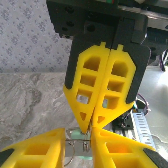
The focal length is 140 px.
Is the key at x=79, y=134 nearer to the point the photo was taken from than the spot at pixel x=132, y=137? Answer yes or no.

yes

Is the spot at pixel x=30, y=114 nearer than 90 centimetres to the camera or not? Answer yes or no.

yes

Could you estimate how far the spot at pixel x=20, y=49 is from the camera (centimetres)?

76 centimetres

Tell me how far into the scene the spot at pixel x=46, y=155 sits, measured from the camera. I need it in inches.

2 inches

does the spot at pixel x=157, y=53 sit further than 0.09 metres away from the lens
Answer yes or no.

yes

